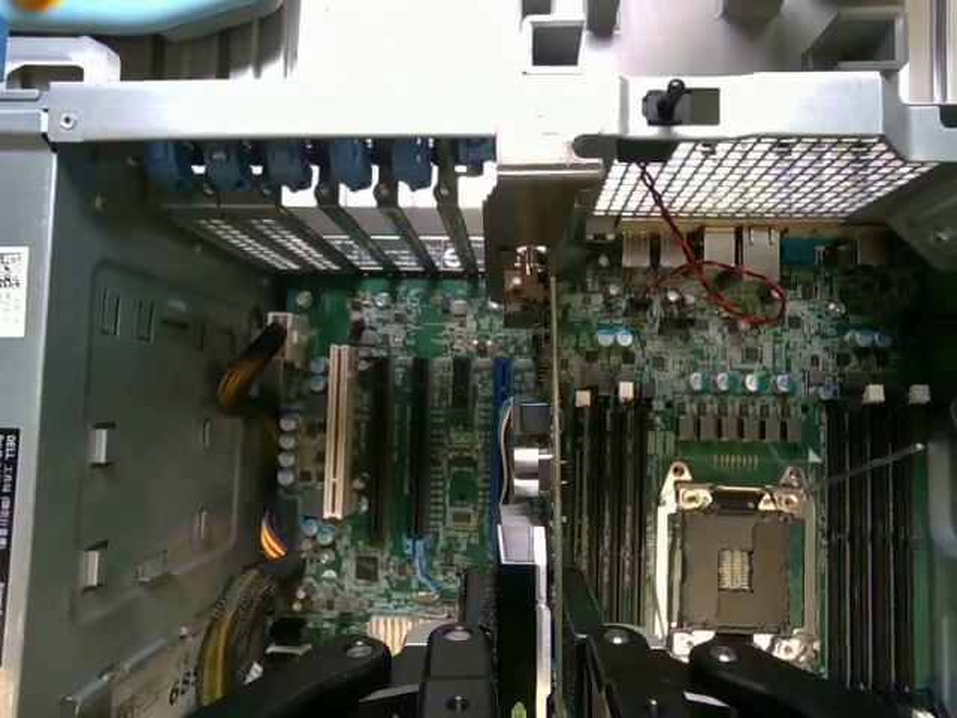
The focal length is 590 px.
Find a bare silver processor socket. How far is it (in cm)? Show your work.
Location: (734, 561)
Edge pixels: (655, 559), (817, 566)
Size in the image = sqrt((817 - 655)^2 + (566 - 559)^2) = 162 px
Physical size ≈ 7.8 cm
Distance = focal length * physical size / size in the image = 590 * 7.8 / 162 = 28.4 cm
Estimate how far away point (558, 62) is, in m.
0.307
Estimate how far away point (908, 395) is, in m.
0.272
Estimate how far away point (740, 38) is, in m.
0.317
